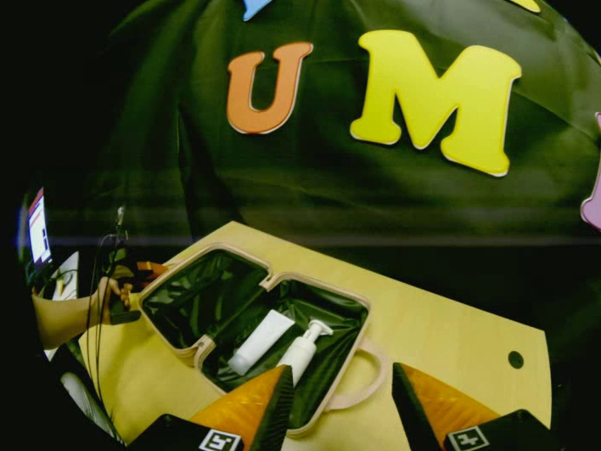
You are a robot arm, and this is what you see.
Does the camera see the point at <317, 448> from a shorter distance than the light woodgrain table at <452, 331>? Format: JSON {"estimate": true}
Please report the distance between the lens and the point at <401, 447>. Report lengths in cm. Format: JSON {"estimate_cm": 26.4}
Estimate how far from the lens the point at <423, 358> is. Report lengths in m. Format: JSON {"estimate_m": 0.434}
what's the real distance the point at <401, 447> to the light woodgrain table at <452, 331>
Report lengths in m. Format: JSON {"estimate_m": 0.320}
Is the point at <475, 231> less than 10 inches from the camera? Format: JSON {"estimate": false}
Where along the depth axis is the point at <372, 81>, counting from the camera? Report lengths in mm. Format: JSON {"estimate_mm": 537}
